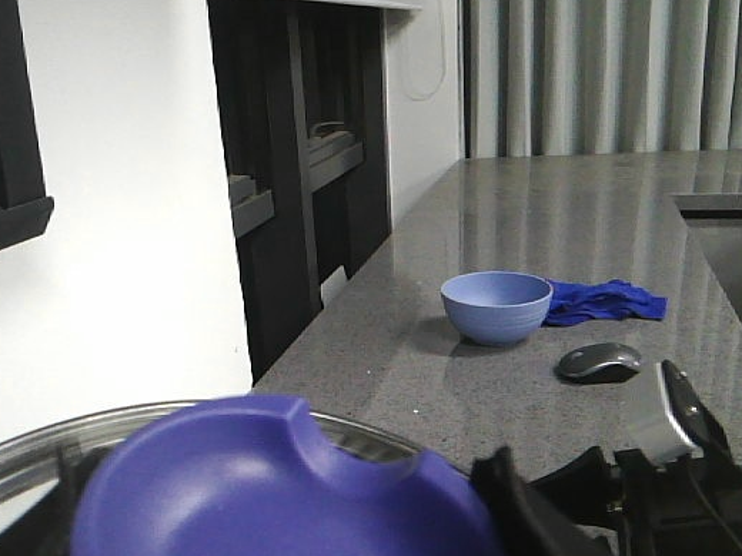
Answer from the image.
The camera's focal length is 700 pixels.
Input: Would you mind estimating how wide the light-blue cup is?
(A) 7.4 cm
(B) 13.0 cm
Output: B
